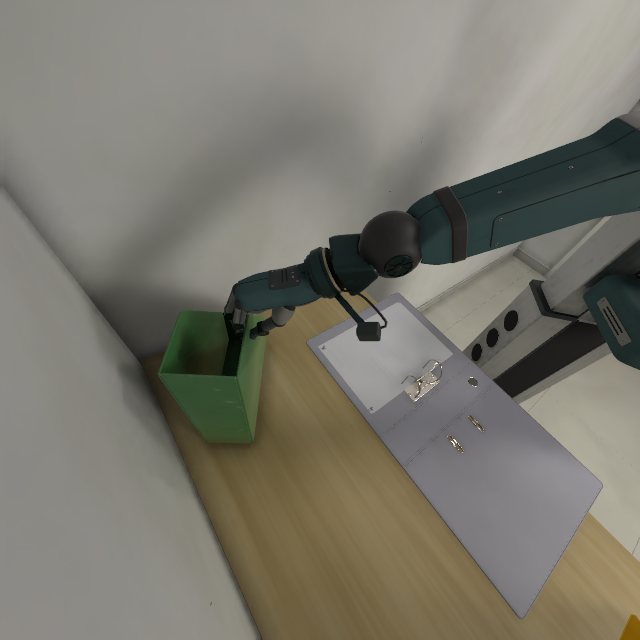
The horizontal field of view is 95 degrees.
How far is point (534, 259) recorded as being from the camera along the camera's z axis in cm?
228.5

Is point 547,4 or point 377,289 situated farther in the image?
point 377,289

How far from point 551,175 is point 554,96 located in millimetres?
1101

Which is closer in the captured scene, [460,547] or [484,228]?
[484,228]

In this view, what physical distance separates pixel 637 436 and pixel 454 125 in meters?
1.921

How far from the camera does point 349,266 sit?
0.327m

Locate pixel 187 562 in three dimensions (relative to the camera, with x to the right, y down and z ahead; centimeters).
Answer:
(-13.7, 25.2, 30.4)

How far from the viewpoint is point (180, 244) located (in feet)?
1.757

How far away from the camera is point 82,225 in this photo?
421 mm

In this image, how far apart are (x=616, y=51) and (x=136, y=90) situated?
5.162 feet

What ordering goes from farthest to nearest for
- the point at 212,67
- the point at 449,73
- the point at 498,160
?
the point at 498,160
the point at 449,73
the point at 212,67

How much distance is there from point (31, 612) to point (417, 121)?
871mm

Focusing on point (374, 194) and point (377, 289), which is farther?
point (377, 289)

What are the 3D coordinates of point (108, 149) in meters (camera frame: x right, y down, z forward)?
(-0.273, -0.220, 0.378)

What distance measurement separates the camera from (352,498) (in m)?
0.568

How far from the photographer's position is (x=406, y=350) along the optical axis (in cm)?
78.6

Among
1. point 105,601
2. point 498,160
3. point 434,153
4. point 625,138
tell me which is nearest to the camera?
point 105,601

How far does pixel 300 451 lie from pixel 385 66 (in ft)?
2.470

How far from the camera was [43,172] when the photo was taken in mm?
356

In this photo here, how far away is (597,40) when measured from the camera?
2.957 ft

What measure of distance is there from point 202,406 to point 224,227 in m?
0.334

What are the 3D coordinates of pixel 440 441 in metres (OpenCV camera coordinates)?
(0.268, 0.270, 0.652)

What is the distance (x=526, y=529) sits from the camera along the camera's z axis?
0.570 m
